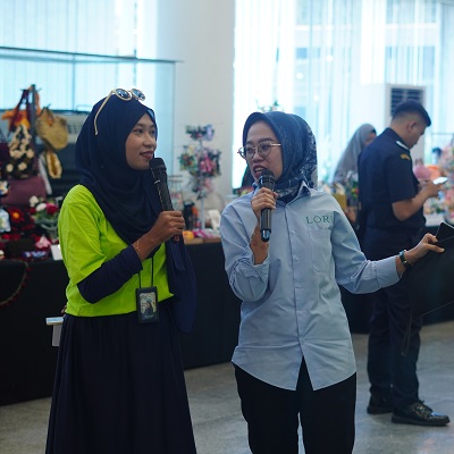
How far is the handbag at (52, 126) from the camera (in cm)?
850.0
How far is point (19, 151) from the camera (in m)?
8.25
